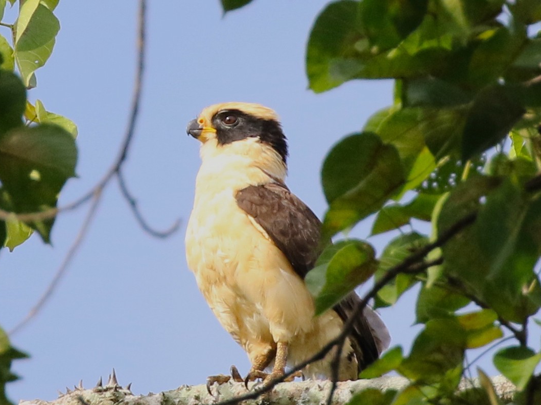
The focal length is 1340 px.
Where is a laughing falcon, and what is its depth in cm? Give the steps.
Position in the image: (264, 250)
Edges: (207, 107), (315, 375)
Size in pixels = √((315 − 207)² + (375 − 107)²) = 289 px
Actual size ≈ 25.5 cm
Depth = focal length × actual size / size in pixels = 1340 × 25.5 / 289 = 118.2 cm
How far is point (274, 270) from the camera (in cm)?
115.7
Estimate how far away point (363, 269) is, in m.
0.627
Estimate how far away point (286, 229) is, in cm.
117.4
